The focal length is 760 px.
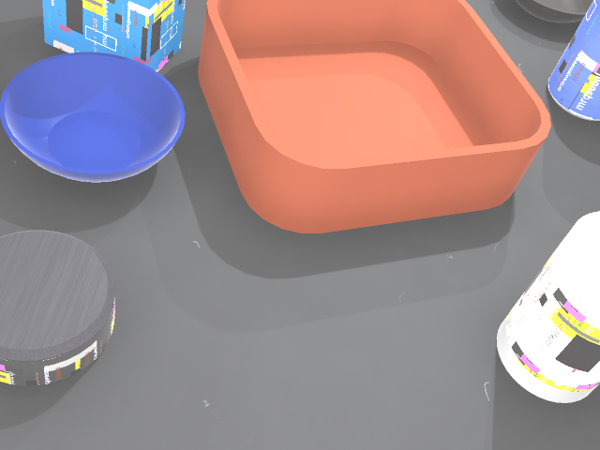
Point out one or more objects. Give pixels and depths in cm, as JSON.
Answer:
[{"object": "bin", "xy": [366, 108], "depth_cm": 61.1}, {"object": "bowl", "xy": [92, 115], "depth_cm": 54.1}]

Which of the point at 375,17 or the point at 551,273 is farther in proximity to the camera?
the point at 375,17

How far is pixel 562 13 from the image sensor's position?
72.4cm

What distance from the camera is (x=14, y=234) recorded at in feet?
1.40

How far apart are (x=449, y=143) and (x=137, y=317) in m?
0.29

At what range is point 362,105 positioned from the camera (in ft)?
2.01

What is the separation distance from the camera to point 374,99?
24.41 inches

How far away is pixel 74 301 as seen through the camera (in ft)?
1.33

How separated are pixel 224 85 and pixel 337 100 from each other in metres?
0.11

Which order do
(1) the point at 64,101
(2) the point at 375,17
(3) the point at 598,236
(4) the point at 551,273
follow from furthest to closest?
(2) the point at 375,17 → (1) the point at 64,101 → (4) the point at 551,273 → (3) the point at 598,236

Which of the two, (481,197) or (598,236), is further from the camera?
(481,197)

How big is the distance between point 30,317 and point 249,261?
14.7 cm

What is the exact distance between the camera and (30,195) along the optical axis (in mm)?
490

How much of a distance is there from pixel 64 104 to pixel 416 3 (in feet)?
1.01

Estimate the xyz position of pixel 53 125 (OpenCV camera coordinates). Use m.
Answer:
(-0.171, -0.069, 0.528)

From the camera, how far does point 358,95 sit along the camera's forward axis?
0.62 metres

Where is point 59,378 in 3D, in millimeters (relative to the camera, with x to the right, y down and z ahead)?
(-128, 82, 406)

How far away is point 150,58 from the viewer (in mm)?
565
